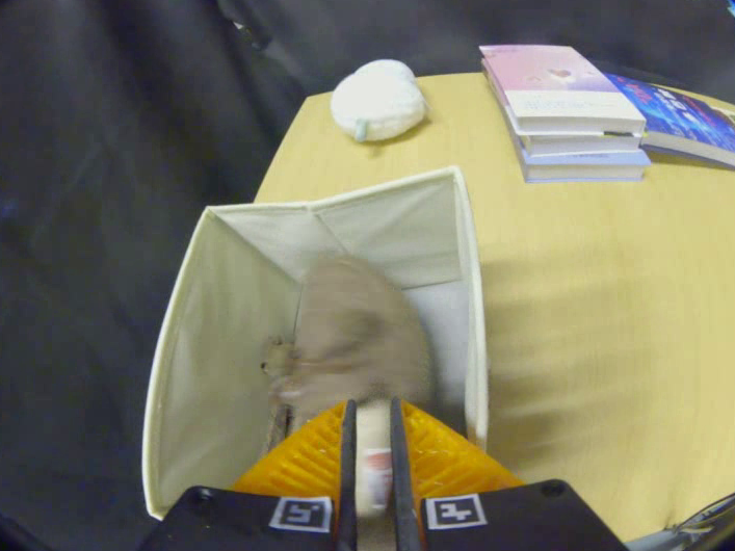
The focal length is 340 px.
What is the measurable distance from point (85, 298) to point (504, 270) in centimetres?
54.3

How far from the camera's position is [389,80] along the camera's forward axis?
0.417 metres

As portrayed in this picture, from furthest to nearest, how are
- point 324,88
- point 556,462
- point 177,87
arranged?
point 324,88 > point 177,87 > point 556,462

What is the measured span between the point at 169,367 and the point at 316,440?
0.129 meters

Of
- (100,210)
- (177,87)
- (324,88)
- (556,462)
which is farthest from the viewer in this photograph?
(324,88)

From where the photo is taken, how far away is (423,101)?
0.433 m

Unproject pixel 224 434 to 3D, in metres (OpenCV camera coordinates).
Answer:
(-0.107, 0.134, 0.211)

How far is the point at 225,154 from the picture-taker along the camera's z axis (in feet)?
2.045

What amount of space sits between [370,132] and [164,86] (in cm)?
39.8

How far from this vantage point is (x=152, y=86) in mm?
412

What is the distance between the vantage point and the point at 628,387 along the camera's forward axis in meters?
0.232

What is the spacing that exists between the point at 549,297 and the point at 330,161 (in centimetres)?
39.7

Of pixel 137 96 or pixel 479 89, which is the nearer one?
pixel 137 96

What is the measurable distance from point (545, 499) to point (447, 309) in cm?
24.6

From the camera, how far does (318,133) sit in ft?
1.880

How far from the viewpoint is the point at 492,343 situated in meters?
0.299

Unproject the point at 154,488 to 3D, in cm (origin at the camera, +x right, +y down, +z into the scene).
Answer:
(-12.9, 14.5, 13.3)

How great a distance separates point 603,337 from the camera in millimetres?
263

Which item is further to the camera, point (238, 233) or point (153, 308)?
point (153, 308)

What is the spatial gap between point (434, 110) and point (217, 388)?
1.783 ft

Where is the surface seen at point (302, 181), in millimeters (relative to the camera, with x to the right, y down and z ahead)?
(-104, -171, 514)

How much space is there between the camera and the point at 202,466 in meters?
0.180

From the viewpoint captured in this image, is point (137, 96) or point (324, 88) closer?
point (137, 96)
